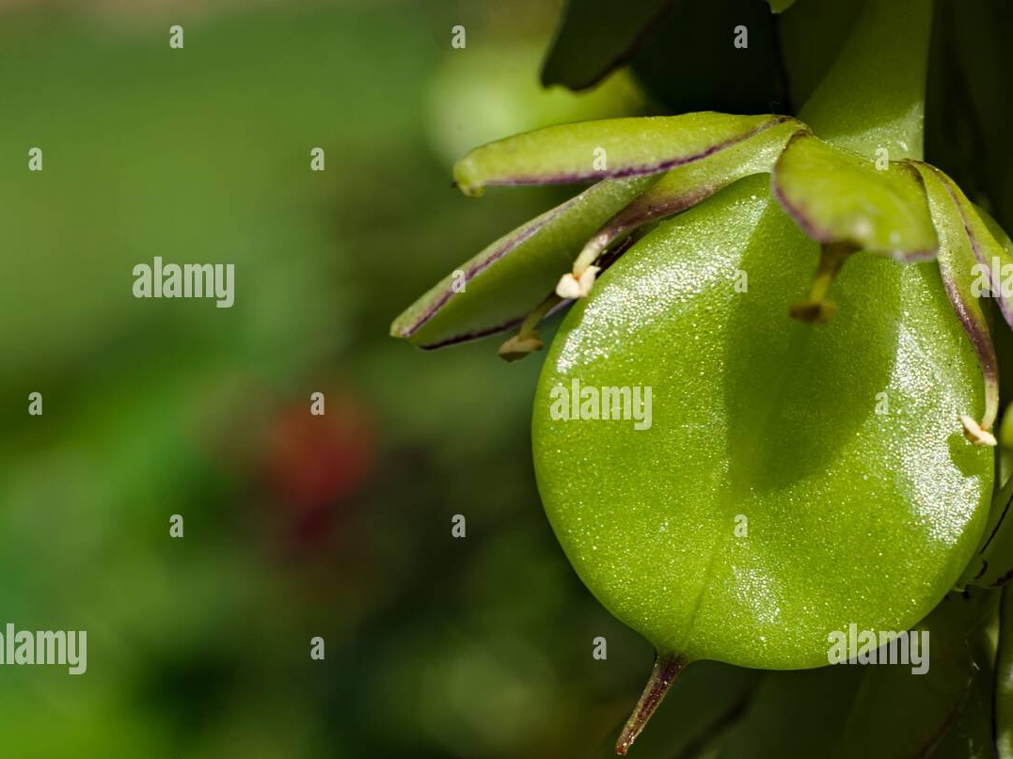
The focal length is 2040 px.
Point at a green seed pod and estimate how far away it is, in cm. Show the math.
Location: (758, 445)
Edge pixels: (650, 235), (861, 625)
Apparent size = √((861 - 650)² + (625 - 235)²) = 443 px
True size ≈ 1.4 cm
Distance = focal length · true size / apparent size = 2040 · 1.4 / 443 = 6.4 cm
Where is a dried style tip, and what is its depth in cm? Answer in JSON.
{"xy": [650, 699], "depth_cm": 6.5}
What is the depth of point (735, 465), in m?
0.064
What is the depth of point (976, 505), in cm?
6.3
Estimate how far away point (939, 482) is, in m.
0.063
